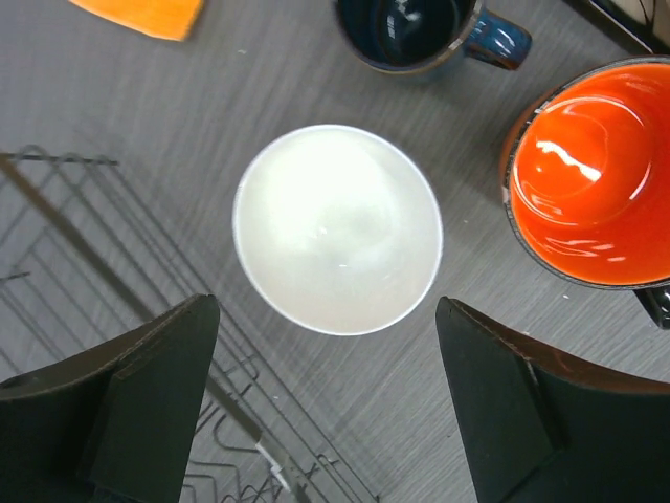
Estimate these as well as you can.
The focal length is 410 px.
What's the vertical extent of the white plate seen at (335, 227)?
about 6.3 cm
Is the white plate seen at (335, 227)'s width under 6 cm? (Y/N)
N
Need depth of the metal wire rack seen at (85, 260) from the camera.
about 37.4 cm
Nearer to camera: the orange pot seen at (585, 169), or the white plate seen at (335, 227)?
the orange pot
